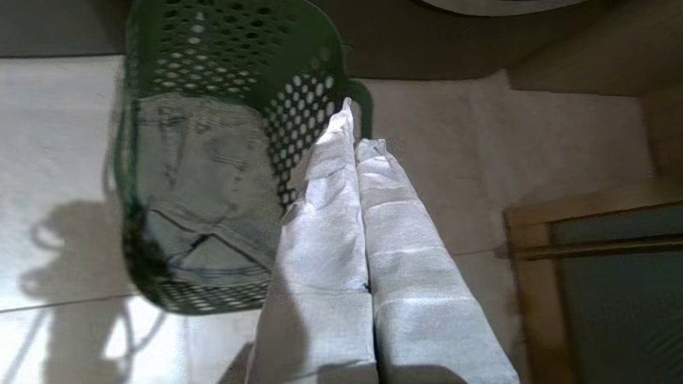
pixel (658, 86)/pixel (402, 2) closer to camera = pixel (402, 2)
distance pixel (582, 347) to pixel (111, 223) = 84.3 cm
distance from camera to pixel (111, 223) = 72.5 cm
pixel (582, 347) camera distance = 92.6 cm
pixel (114, 17) depth from viewpoint = 64.3 cm
pixel (253, 229) z distance from camera = 66.7 cm
pixel (253, 229)–pixel (658, 86) distance = 111.8 cm
depth reading for pixel (583, 133) = 122.5 cm
